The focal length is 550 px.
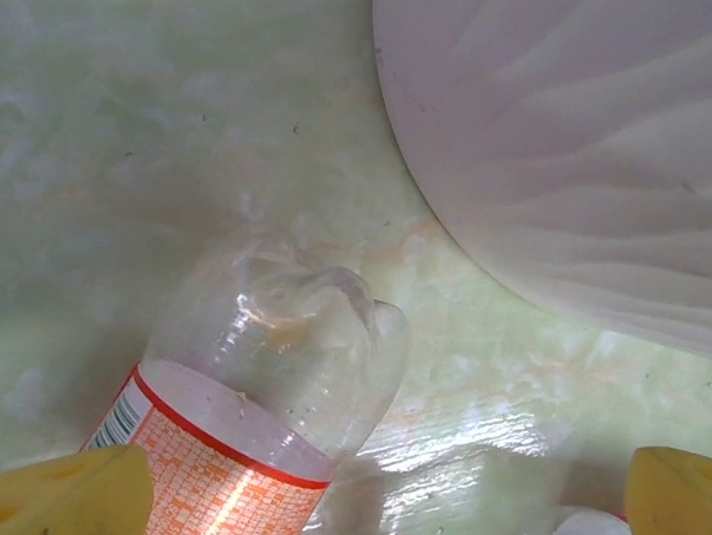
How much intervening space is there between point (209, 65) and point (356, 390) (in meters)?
0.109

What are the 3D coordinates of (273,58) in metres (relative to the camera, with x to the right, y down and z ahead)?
(-0.026, -0.067, 0.175)

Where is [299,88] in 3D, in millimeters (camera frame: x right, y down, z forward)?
(-18, -58, 178)

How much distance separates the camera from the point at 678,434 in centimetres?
22.4

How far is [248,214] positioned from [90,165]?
0.047m

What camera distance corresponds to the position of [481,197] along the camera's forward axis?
14.5 centimetres

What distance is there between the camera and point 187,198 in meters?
0.170

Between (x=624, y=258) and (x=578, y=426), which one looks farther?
(x=578, y=426)

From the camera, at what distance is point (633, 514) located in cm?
9.0

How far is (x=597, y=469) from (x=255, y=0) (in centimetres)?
21.4

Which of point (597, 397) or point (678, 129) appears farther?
point (597, 397)

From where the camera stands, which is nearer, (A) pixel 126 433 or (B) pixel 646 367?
(A) pixel 126 433

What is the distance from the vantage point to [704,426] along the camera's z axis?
0.749 feet

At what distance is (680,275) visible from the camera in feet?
0.311

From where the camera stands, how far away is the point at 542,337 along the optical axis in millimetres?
205

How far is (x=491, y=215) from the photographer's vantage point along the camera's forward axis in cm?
14.7

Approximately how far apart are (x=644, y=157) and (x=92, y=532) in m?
0.100
